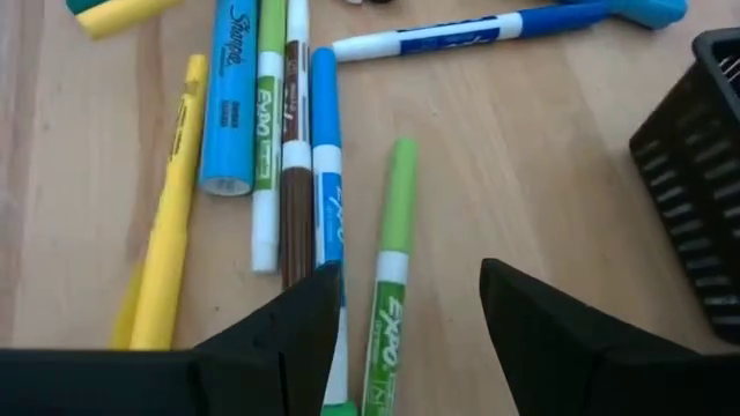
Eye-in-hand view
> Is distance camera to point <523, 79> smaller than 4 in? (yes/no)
no
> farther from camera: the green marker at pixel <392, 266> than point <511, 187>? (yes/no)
no
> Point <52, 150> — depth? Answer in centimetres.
13.8 cm, roughly.
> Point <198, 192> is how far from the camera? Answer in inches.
I'd estimate 5.5 in.
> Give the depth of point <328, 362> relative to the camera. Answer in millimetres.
About 89 mm.
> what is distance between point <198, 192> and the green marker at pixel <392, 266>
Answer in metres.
They're about 0.077 m apart.
